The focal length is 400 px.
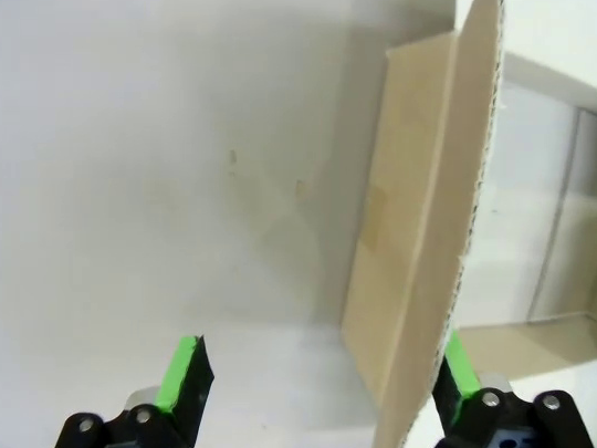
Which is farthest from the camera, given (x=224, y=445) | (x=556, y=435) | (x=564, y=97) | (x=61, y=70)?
(x=224, y=445)

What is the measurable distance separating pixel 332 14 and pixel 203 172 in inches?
6.05

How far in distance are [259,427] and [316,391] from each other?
7.3 centimetres

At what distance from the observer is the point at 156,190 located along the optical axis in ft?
0.948

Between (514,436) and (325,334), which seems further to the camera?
(325,334)

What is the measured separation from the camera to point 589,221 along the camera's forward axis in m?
0.375

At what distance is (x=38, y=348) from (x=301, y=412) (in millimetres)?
265

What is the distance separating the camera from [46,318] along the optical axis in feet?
0.987

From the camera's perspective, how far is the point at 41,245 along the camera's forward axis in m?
0.283

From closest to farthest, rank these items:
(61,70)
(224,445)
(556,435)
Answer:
(556,435) → (61,70) → (224,445)

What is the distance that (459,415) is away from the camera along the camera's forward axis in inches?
3.48

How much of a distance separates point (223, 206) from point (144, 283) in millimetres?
93

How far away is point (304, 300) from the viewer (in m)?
0.338

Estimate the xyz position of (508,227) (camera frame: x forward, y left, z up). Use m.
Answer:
(0.354, -0.203, -0.004)

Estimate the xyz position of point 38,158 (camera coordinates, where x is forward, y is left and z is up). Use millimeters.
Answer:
(264, 202, 51)

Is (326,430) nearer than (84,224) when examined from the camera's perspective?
No

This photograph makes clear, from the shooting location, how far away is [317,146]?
0.301 meters

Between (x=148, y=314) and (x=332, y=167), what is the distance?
7.62 inches

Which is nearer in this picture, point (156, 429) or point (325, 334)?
point (156, 429)

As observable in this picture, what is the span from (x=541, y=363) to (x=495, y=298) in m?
0.086

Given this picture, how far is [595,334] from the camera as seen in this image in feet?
1.200

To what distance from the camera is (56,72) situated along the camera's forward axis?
0.819ft

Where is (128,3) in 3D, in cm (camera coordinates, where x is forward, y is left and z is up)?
(24.6, 12.4, 16.2)
